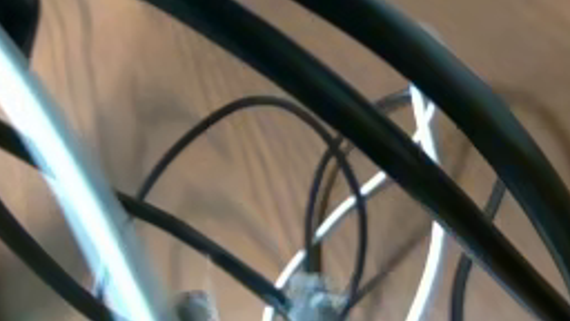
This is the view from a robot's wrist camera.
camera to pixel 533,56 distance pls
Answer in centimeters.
35.0
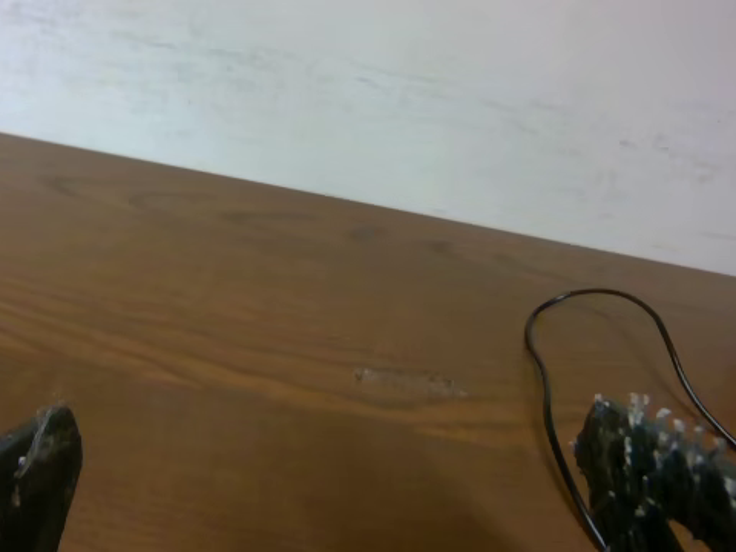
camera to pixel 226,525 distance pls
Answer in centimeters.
24.5
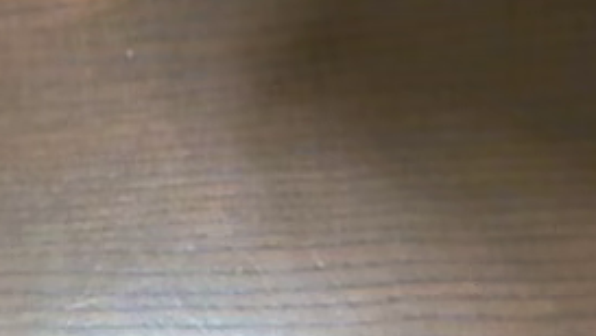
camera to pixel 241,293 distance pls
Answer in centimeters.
20.0
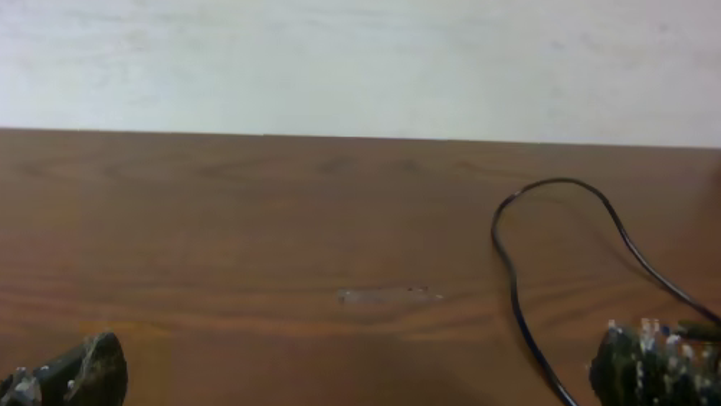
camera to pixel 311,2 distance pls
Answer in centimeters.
54.3
